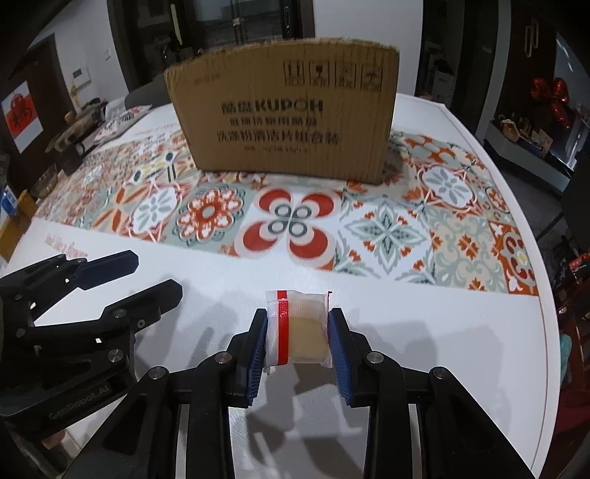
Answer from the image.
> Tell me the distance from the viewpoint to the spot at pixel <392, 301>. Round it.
0.16 m
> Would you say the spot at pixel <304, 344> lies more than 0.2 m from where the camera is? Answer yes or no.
no
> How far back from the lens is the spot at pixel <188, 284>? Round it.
0.18 m
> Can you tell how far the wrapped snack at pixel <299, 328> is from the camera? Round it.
0.10 m
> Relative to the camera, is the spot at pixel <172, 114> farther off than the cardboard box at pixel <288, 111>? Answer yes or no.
yes
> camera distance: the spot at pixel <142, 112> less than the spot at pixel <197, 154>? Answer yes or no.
no
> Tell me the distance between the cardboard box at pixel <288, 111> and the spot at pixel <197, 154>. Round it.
0.13 m
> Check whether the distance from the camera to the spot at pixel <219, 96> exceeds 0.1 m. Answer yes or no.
yes
